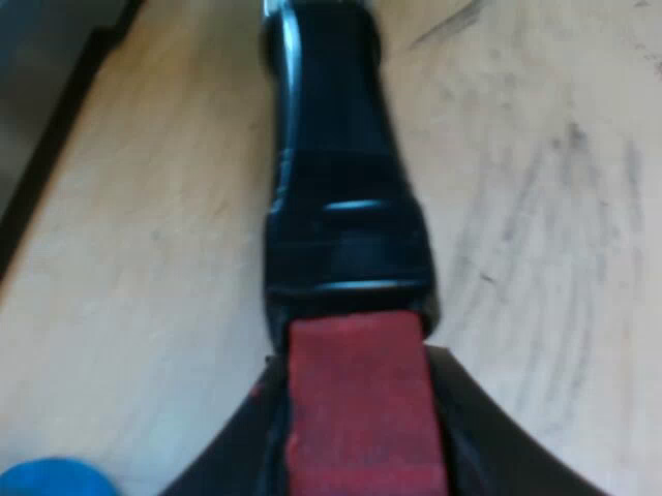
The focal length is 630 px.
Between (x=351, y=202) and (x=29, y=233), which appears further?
(x=29, y=233)

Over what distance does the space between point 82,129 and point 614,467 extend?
0.242 m

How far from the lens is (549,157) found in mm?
254

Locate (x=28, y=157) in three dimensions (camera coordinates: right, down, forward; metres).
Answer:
(-0.114, -0.039, 0.233)

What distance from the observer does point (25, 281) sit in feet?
0.779

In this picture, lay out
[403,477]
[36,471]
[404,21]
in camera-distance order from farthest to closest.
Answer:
[404,21], [36,471], [403,477]

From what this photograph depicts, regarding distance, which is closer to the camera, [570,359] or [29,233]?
[570,359]

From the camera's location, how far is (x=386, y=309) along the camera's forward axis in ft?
0.312

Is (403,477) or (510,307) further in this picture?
(510,307)

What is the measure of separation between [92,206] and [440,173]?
0.140 meters

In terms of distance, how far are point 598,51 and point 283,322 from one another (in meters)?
0.244

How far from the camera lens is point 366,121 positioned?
12.2 centimetres

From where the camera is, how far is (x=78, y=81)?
0.260 metres

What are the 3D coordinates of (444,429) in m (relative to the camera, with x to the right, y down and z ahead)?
(0.016, 0.025, 0.093)

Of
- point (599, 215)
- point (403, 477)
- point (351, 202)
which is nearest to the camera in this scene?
point (403, 477)

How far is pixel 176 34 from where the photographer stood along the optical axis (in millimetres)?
294

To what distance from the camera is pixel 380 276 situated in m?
0.096

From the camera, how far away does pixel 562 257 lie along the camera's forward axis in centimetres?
23.3

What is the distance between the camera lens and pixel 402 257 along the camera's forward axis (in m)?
0.098

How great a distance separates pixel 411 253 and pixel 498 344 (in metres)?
0.131

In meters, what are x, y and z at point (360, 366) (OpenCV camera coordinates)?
(0.003, 0.014, 0.088)

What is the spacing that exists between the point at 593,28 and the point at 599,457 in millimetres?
191

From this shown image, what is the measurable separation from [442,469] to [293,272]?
0.118 feet
